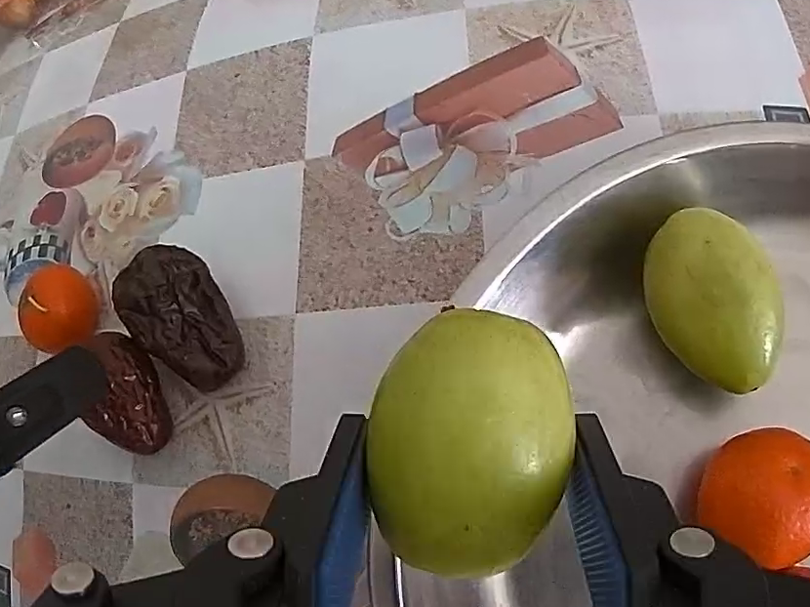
Towing the green fruit located at <473, 406> and the wrinkled date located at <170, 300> away from the lens together, is the green fruit located at <473, 406> the trailing one?
Answer: Yes
A shout from the camera bounces off each object. Which of the green fruit located at <473, 406> or the wrinkled date sends its echo back slower?
Answer: The wrinkled date
If a cover slid in from the right edge of the image, would the green fruit located at <473, 406> be hidden before or after the wrinkled date?
Answer: Before
From the camera's view, to catch the wrinkled date before it topples sideways into the green fruit located at <473, 406>, put the support on its right or left side?
Answer: Right
